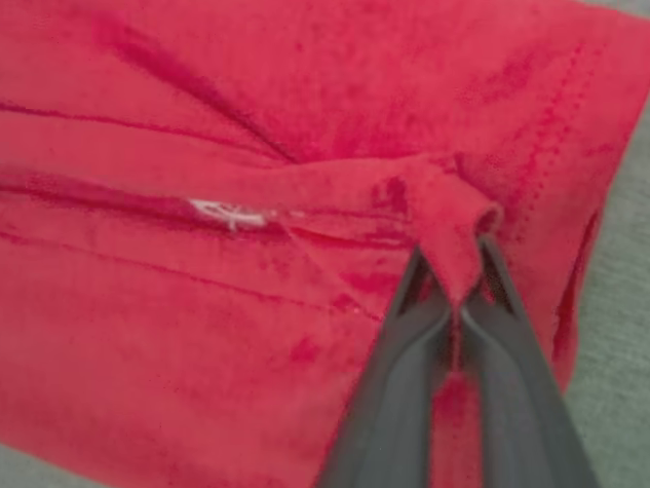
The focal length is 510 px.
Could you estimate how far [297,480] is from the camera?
0.123 metres

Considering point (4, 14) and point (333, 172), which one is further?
point (4, 14)

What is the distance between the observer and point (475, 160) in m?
0.105

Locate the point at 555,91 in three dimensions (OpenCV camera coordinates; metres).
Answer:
(0.048, -0.032, 0.097)

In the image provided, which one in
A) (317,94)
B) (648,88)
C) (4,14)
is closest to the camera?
(648,88)

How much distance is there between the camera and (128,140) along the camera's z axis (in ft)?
0.431

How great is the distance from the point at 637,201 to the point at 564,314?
0.100 feet

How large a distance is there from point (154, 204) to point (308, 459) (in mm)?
70

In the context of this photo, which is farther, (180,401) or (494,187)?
(180,401)

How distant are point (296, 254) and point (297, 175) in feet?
0.062

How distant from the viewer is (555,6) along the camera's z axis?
0.097 metres

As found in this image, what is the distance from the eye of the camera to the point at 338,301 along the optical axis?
11.9 cm

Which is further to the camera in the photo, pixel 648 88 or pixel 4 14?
pixel 4 14

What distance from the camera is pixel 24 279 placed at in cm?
14.5

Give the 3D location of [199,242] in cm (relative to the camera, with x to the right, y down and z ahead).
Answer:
(-2.9, -0.1, 13.0)

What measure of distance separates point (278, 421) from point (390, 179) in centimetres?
6.2

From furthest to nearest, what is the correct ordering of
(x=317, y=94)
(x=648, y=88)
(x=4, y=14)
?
(x=4, y=14) → (x=317, y=94) → (x=648, y=88)

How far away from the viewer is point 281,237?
0.124 meters

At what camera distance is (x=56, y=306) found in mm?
142

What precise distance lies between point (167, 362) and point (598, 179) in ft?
0.357

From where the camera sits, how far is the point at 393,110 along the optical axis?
11.1 centimetres

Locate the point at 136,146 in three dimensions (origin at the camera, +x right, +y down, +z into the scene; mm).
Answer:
(-43, -23, 130)

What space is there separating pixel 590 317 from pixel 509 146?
43mm
